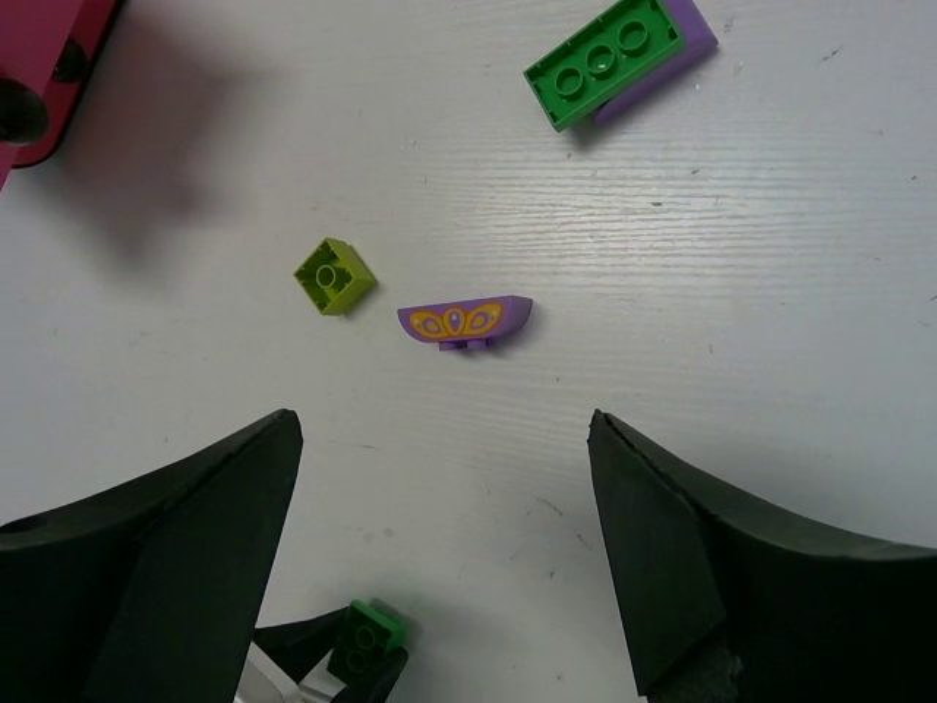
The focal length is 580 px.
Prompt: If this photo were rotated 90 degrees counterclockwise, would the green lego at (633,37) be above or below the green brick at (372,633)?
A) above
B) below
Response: A

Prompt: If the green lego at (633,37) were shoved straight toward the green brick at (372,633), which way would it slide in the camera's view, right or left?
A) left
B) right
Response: A

